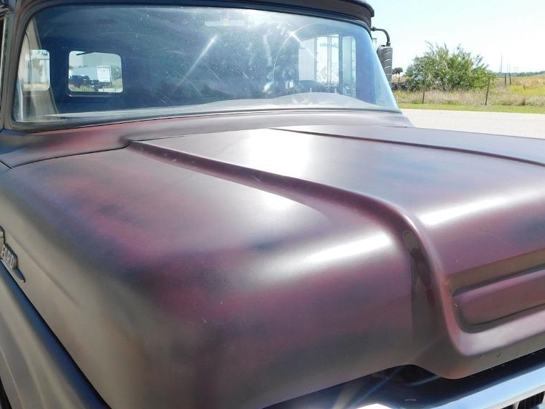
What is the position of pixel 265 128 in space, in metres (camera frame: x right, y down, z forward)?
(-0.03, -0.29, 2.32)

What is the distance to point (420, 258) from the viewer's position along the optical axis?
3.54 feet

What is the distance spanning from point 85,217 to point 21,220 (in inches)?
15.0

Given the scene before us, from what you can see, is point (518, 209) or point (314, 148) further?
point (314, 148)

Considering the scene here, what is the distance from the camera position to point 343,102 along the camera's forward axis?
9.22ft

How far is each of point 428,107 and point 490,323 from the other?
3060cm

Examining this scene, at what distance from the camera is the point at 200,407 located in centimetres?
90

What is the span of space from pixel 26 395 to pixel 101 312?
1.69ft

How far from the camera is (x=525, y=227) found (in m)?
1.21

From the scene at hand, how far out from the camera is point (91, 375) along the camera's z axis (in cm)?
110

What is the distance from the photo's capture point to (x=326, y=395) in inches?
42.5

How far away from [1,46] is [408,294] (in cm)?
205

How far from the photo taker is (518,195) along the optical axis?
1265mm

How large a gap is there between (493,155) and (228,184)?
0.74 meters

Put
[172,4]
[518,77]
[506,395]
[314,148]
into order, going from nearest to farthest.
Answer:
1. [506,395]
2. [314,148]
3. [172,4]
4. [518,77]

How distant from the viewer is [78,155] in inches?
78.9

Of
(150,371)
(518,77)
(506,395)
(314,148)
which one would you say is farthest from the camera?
(518,77)

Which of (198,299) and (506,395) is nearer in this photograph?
(198,299)

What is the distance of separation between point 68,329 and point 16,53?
1.43 meters

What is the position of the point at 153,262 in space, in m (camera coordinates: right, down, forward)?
(-0.20, 0.10, 1.02)

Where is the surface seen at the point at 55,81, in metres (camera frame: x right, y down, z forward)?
(-0.79, -0.44, 2.22)

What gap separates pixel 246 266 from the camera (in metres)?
0.99

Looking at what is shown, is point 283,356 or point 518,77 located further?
point 518,77
